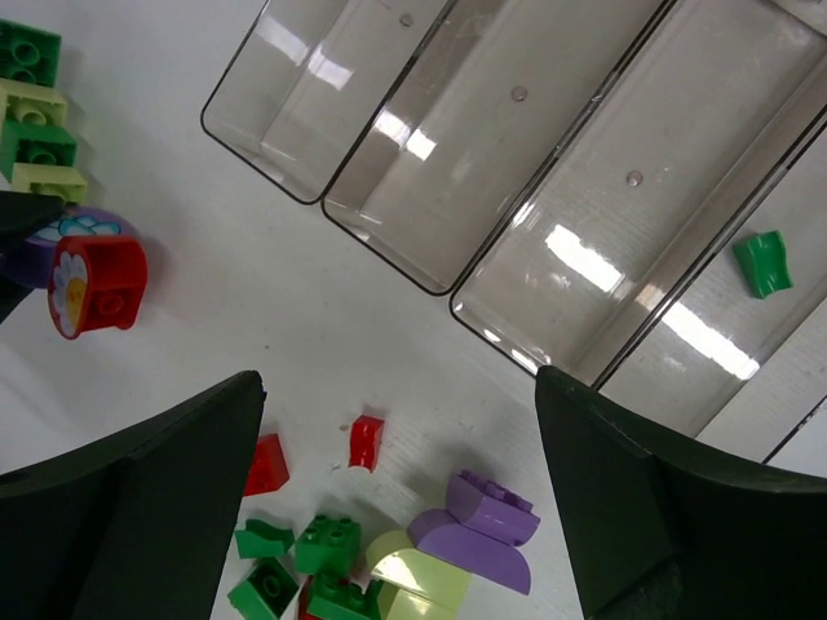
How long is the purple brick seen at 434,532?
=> 6.3cm
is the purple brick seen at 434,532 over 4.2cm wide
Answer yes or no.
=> no
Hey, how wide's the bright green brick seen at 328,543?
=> 3.7cm
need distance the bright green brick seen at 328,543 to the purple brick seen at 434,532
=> 8.3cm
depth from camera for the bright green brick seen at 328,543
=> 30.0cm
